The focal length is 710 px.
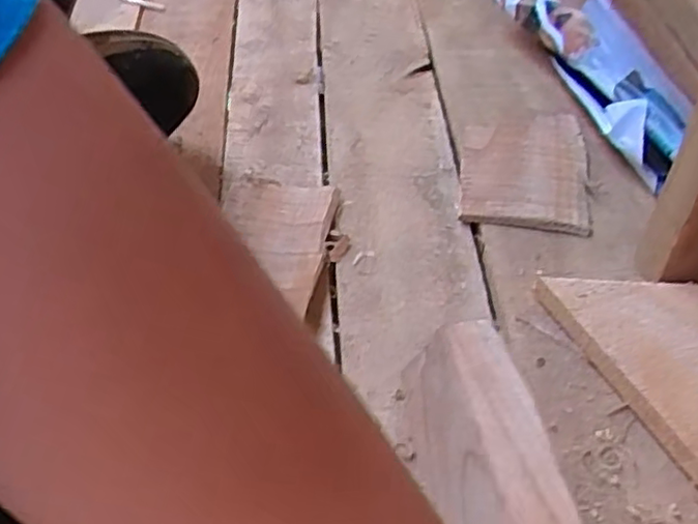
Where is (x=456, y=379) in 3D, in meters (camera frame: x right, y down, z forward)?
(0.047, 0.052, 0.312)

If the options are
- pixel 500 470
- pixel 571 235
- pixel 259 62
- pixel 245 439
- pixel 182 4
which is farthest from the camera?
pixel 182 4

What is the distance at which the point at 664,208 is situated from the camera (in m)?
0.40

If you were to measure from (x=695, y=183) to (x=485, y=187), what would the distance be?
0.432ft

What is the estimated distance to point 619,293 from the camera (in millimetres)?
395

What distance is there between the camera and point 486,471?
0.929 feet

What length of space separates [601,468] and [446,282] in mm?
137

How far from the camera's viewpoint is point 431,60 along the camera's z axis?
0.58 metres

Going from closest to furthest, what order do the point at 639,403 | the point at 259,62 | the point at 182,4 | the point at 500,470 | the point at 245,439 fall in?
the point at 245,439, the point at 500,470, the point at 639,403, the point at 259,62, the point at 182,4

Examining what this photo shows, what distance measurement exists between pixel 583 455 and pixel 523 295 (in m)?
0.10

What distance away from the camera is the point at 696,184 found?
0.37 metres

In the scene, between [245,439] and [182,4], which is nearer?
[245,439]

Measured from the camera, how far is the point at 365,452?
0.16m

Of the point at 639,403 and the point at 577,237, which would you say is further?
the point at 577,237

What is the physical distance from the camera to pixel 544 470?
283 millimetres

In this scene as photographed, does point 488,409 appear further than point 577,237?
No

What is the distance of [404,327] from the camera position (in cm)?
39.9

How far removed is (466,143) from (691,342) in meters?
0.21

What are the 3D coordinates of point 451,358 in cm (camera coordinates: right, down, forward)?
(4.6, 4.3, 31.7)

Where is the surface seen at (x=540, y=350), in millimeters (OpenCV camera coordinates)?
(104, 48, 387)

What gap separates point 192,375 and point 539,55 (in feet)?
1.66

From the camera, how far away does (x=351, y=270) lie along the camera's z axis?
42.4cm

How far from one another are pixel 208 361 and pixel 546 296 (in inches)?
11.62
